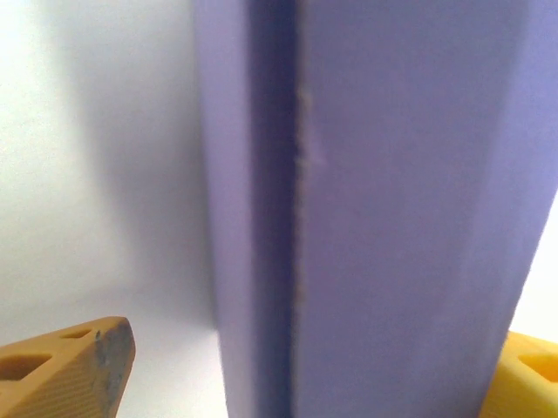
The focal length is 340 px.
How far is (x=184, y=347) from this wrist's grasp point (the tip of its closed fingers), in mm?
77

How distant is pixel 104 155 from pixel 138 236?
0.031m

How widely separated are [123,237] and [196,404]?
102 millimetres

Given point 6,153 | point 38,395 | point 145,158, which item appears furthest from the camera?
point 145,158

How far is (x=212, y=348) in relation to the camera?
163 millimetres

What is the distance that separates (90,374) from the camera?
0.076 metres

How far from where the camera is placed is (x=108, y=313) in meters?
0.121

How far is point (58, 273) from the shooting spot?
10.5 centimetres

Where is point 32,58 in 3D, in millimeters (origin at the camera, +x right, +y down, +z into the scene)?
(-63, -38, 85)

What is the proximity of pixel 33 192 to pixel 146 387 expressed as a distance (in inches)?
3.76

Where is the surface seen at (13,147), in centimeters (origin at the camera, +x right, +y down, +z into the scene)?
(-7.0, -1.6, 8.8)

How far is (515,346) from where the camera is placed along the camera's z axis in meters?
0.073

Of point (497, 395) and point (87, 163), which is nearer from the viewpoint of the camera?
point (497, 395)

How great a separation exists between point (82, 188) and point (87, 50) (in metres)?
0.039

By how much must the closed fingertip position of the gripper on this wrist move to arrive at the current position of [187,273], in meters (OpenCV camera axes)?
(-0.040, -0.009, 0.046)

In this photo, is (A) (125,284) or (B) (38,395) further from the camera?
(A) (125,284)

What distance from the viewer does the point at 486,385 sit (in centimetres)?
7.0

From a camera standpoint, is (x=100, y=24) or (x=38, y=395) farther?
(x=100, y=24)

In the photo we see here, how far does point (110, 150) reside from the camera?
0.105 metres

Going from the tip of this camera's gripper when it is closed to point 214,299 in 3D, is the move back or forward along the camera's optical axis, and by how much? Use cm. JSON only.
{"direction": "forward", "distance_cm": 6.0}

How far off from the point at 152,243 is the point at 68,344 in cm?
5.3

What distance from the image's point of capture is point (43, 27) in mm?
85

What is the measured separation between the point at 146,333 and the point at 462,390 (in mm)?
113

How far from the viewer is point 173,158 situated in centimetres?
12.1

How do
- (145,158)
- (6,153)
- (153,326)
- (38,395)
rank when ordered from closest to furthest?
(38,395) < (6,153) < (145,158) < (153,326)

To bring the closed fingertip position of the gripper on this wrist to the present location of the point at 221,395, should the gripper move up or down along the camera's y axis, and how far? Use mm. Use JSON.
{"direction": "down", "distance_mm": 63}

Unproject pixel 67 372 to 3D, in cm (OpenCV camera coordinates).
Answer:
(-4.3, 3.3, 6.8)
